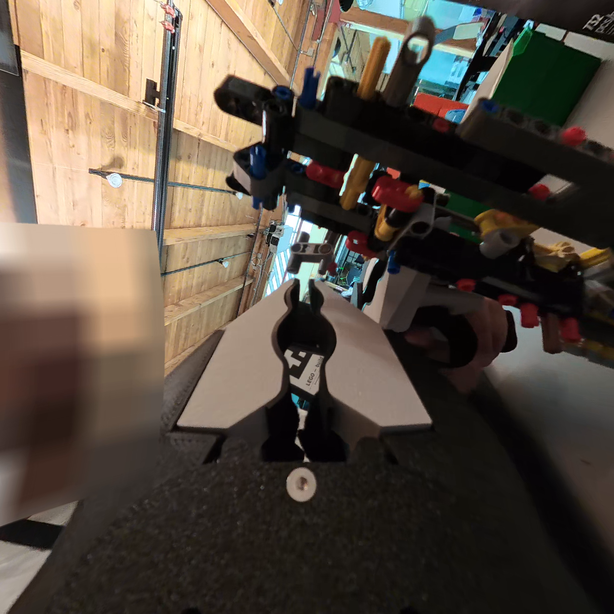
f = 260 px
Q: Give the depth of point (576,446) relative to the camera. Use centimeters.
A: Somewhere near 16.2 centimeters.
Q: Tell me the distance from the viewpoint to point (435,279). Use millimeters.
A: 133 millimeters from the camera.
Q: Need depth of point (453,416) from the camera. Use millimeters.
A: 66 millimeters.
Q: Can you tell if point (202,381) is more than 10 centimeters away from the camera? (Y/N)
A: N
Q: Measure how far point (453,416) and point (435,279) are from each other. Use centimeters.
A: roughly 8.5 centimeters
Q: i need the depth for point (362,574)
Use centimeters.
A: It's roughly 3.9 centimeters from the lens.
